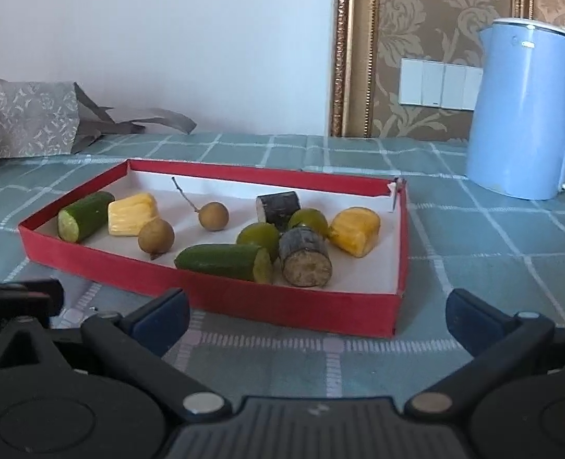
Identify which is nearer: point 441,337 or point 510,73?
point 441,337

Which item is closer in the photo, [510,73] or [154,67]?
[510,73]

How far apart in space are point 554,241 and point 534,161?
0.442 ft

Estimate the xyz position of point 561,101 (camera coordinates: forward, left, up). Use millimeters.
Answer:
(378, -350, 156)

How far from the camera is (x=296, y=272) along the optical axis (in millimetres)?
271

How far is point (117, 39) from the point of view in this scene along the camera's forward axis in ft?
2.455

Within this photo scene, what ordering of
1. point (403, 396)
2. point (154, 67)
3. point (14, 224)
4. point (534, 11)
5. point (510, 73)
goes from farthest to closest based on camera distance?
point (154, 67) > point (534, 11) > point (510, 73) > point (14, 224) > point (403, 396)

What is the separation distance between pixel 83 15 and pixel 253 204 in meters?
0.717

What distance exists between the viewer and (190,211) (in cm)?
38.5

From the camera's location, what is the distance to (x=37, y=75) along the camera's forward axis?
0.787 m

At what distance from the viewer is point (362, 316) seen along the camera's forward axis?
0.223 metres

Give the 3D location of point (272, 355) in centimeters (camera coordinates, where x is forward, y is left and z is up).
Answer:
(22.4, 0.7, -7.5)

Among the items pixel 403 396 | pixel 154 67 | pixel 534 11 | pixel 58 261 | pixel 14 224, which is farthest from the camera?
pixel 154 67

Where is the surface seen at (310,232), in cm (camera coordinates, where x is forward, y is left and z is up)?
(28.3, -2.0, -0.2)

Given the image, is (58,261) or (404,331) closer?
(404,331)

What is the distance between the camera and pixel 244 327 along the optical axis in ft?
0.803

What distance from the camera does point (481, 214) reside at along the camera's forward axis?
1.285 ft

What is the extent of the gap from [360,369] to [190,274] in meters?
0.117

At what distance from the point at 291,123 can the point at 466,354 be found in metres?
0.684

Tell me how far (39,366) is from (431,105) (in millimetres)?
759

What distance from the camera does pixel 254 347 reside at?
0.229m

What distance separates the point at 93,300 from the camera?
26.2 centimetres

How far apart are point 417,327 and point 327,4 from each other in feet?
2.285
